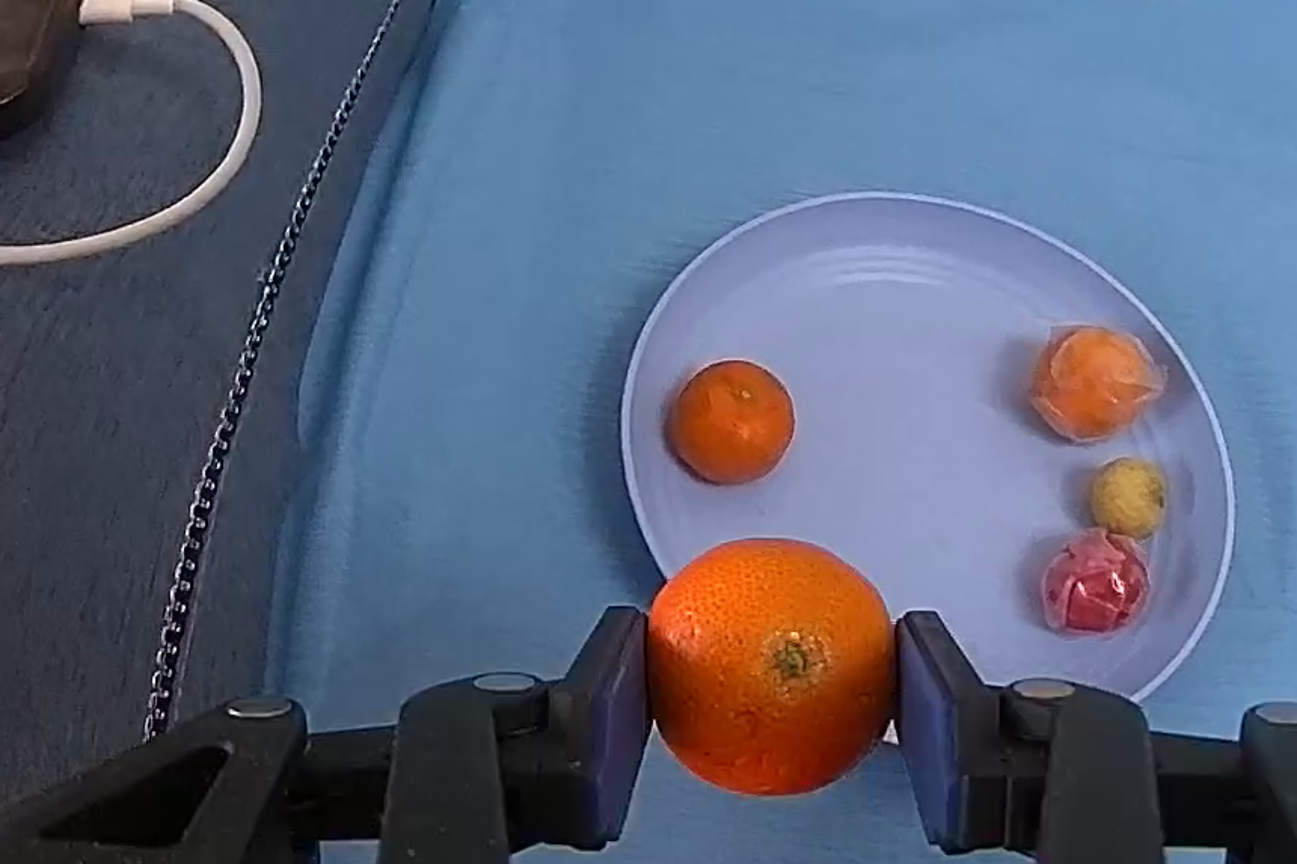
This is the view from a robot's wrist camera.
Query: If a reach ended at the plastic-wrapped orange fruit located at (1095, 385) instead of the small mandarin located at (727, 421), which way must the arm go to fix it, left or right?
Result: left
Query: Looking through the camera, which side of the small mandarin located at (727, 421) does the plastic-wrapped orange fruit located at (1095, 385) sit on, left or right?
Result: right
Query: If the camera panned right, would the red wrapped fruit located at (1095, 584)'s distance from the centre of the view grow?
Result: no
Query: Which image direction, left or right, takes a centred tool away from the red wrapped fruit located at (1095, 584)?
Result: left
